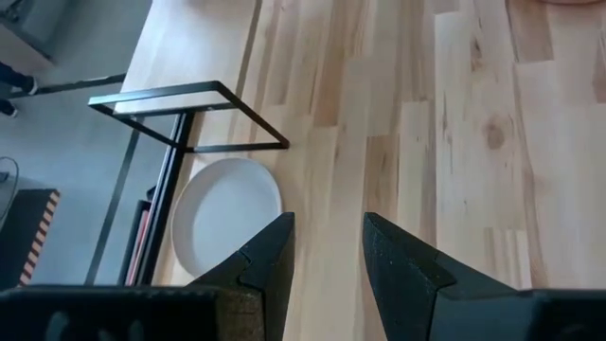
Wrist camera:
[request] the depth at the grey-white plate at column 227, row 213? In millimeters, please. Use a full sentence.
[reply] Relative to the camera, the grey-white plate at column 227, row 213 sits at a depth of 466 millimeters.
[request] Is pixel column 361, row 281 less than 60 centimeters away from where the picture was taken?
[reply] Yes
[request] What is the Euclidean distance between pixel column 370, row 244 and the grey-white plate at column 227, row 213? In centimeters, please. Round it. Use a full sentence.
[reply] The distance of pixel column 370, row 244 from the grey-white plate at column 227, row 213 is about 40 centimeters.
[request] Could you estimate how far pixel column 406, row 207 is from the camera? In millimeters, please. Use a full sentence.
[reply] From the viewpoint of this photo, pixel column 406, row 207 is 374 millimeters away.
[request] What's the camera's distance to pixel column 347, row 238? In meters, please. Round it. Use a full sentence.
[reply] Along the camera's viewing axis, pixel column 347, row 238 is 0.39 meters out.
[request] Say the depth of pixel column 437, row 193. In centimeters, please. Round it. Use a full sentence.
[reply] Measured from the camera, pixel column 437, row 193 is 37 centimeters away.
